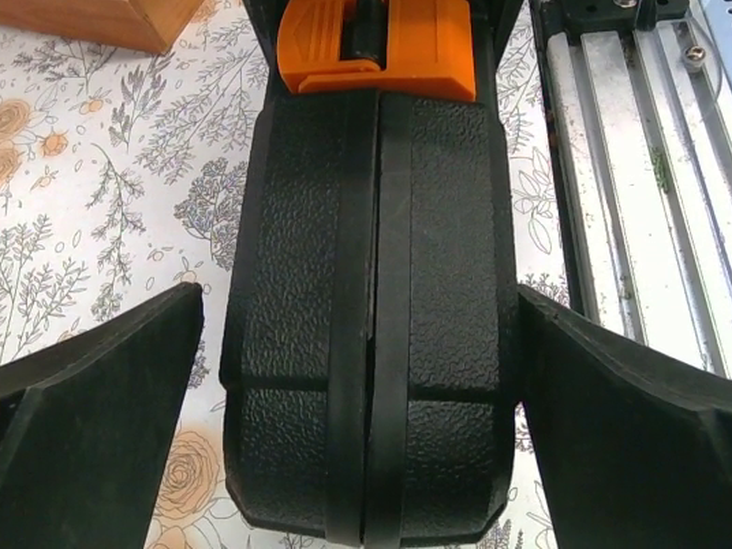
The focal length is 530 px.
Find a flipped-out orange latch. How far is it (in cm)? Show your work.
Pixel: (430, 49)
Edge pixels: (277, 42), (471, 42)
Apparent size = 471 - 277 = 194 px
Physical size ≈ 5.3 cm
Depth = focal length × physical size / apparent size = 530 × 5.3 / 194 = 14.5 cm
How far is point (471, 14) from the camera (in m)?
0.16
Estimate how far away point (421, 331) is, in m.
0.11
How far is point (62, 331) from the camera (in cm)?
28.8
